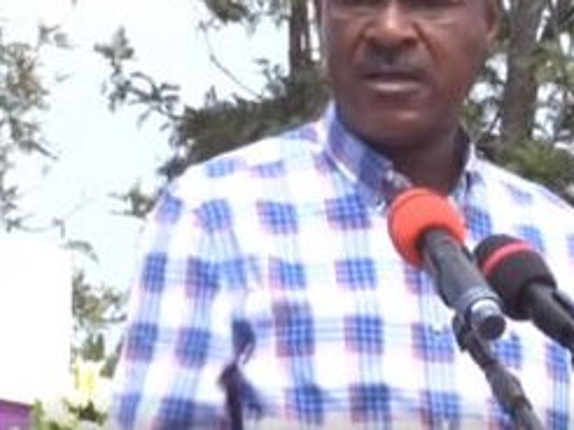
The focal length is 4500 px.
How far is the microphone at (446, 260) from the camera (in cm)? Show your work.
Opposite edges: (409, 187), (484, 339)
Real size parallel to the image plane ≈ 14.6 cm
Apparent size = √((484 - 409)² + (339 - 187)²) = 169 px
Distance from the camera = focal length × real size / apparent size = 4500 × 14.6 / 169 = 388.8 cm
